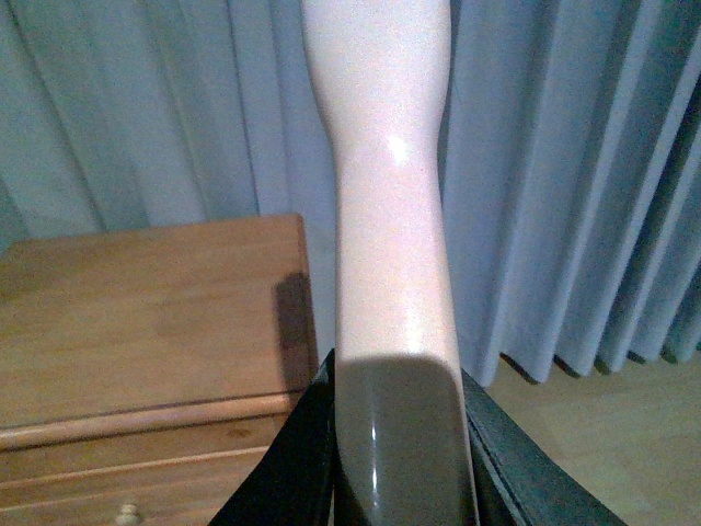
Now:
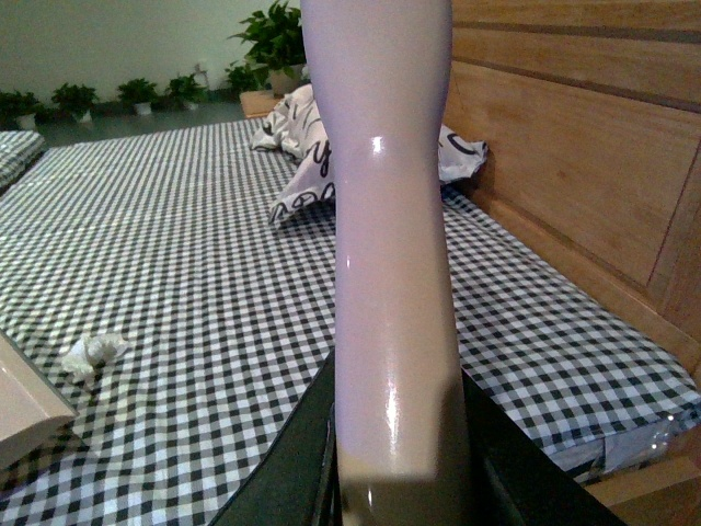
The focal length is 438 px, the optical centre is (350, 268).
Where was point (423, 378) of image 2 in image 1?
moved
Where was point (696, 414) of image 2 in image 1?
out of view
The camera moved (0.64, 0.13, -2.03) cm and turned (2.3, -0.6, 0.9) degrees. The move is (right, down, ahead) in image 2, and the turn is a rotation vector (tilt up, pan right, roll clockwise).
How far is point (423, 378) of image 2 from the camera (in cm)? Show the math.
Same point in image 1: it moved, so can't triangulate
Estimated depth ≈ 7.6 cm
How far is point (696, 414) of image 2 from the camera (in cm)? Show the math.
Same point in image 1: out of view, so can't triangulate
Estimated depth ≈ 43.6 cm
